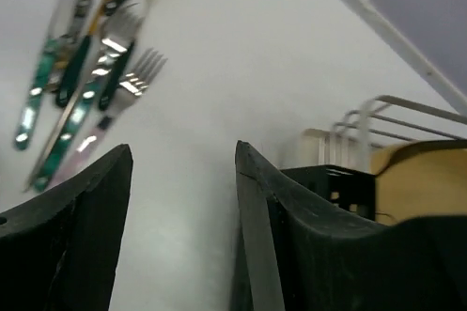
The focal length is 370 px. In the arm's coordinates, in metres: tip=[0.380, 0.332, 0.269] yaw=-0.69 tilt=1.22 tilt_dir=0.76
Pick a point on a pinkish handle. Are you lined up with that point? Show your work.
Pinkish handle: at (74, 163)
Where the gripper would land if lowered vertically: (117, 195)
Gap right in the picture ≈ -0.044 m
Gap up in the picture ≈ 0.028 m
Picture right, in the arm's axes = (cos(yaw), sin(yaw)) = (cos(-0.69), sin(-0.69)) = (0.771, -0.637)
Picture up, in the arm's axes = (-sin(yaw), cos(yaw)) = (0.637, 0.771)
Move = gap right × picture right + gap up × picture up = -0.044 × (0.771, -0.637) + 0.028 × (0.637, 0.771) = (-0.016, 0.050) m
Goal = tip + move = (0.380, 0.332) + (-0.016, 0.050) = (0.364, 0.382) m
Distance to move = √((-0.016)² + 0.050²) = 0.052 m
Lined up (within 0.02 m)? 0.052 ≥ 0.02, so no
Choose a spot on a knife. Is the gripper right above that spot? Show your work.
Knife: at (61, 16)
Where the gripper would land if lowered vertically: (117, 195)
Gap right in the picture ≈ -0.071 m
Gap up in the picture ≈ 0.180 m
Picture right, in the arm's axes = (cos(yaw), sin(yaw)) = (cos(-0.69), sin(-0.69)) = (0.771, -0.637)
Picture up, in the arm's axes = (-sin(yaw), cos(yaw)) = (0.637, 0.771)
Move = gap right × picture right + gap up × picture up = -0.071 × (0.771, -0.637) + 0.180 × (0.637, 0.771) = (0.060, 0.184) m
Goal = tip + move = (0.380, 0.332) + (0.060, 0.184) = (0.440, 0.516) m
Distance to move = √(0.060² + 0.184²) = 0.194 m
Lined up (within 0.02 m)? 0.194 ≥ 0.02, so no
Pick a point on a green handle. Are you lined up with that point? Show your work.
Green handle: at (30, 112)
Where the gripper would land if lowered vertically: (117, 195)
Gap right in the picture ≈ -0.089 m
Gap up in the picture ≈ 0.075 m
Picture right, in the arm's axes = (cos(yaw), sin(yaw)) = (cos(-0.69), sin(-0.69)) = (0.771, -0.637)
Picture up, in the arm's axes = (-sin(yaw), cos(yaw)) = (0.637, 0.771)
Move = gap right × picture right + gap up × picture up = -0.089 × (0.771, -0.637) + 0.075 × (0.637, 0.771) = (-0.021, 0.115) m
Goal = tip + move = (0.380, 0.332) + (-0.021, 0.115) = (0.359, 0.447) m
Distance to move = √((-0.021)² + 0.115²) = 0.117 m
Lined up (within 0.02 m)? 0.117 ≥ 0.02, so no
